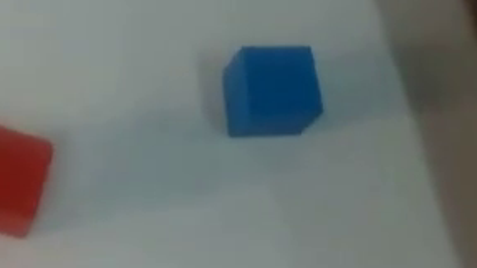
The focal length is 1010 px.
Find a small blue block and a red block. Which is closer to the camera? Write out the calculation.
Small blue block: pixel (272, 96), depth ≈ 37.2 cm
Red block: pixel (0, 169), depth ≈ 32.7 cm
Compare the depths: 32.7 < 37.2
Closer: red block
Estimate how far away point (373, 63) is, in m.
0.426
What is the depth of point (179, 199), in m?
0.377
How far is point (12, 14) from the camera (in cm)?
38.1
